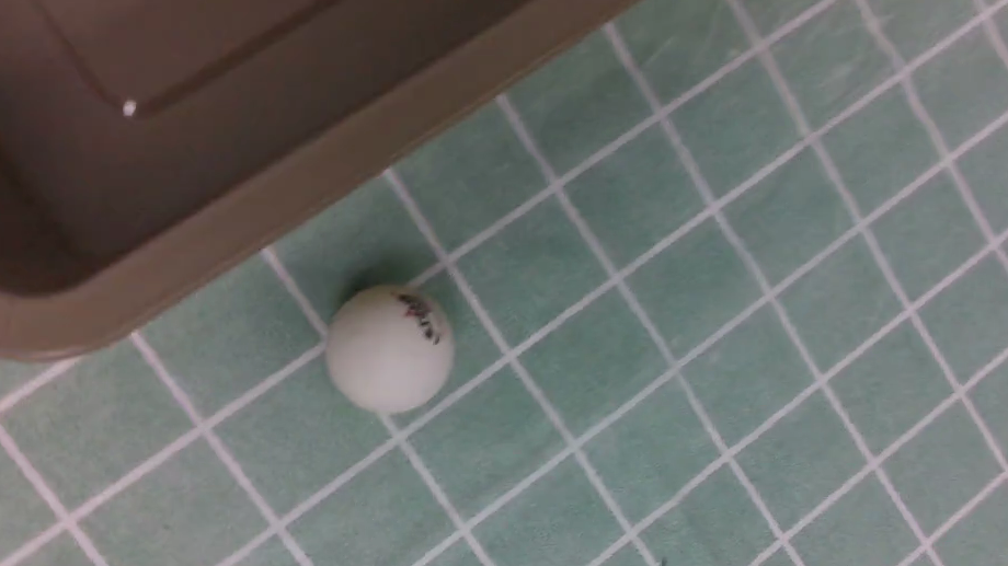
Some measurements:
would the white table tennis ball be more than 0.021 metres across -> Yes.
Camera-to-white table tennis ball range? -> Approximately 0.287 metres.
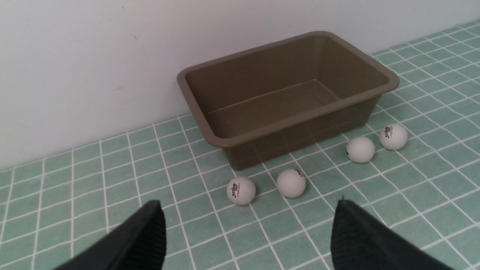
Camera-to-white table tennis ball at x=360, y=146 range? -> Approximately 0.487 metres.
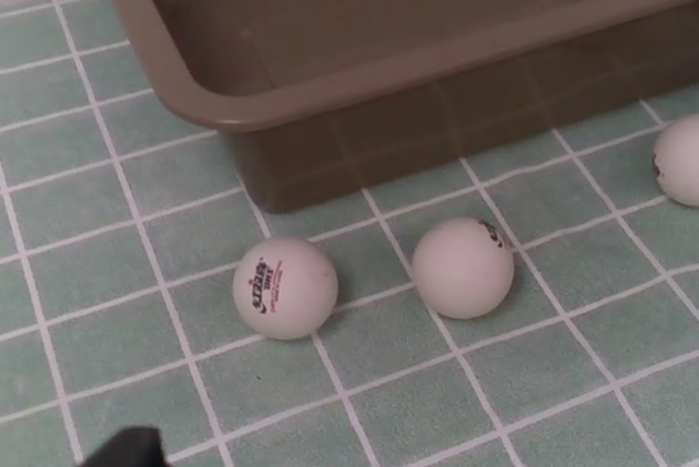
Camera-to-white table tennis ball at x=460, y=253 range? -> Approximately 0.429 metres.
